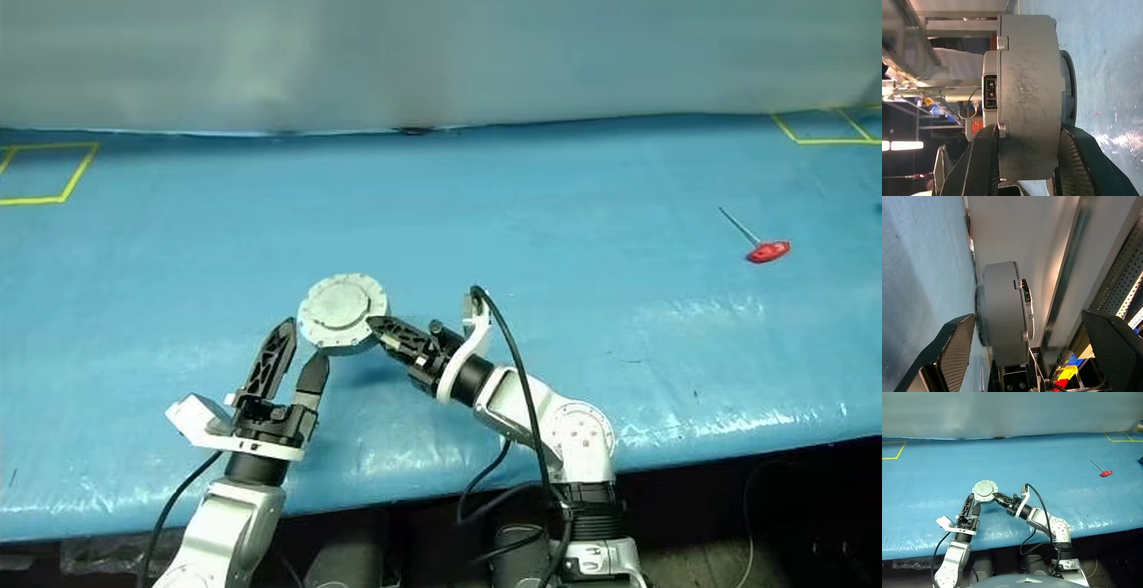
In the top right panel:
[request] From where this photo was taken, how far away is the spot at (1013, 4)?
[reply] 29.9 inches
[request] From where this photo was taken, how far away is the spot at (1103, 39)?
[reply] 8.6 inches
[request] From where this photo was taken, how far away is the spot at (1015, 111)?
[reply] 3.5 inches
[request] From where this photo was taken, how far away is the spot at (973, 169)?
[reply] 2.6 inches
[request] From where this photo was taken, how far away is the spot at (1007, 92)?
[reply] 3.5 inches
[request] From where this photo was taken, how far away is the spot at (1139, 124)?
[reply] 6.5 inches
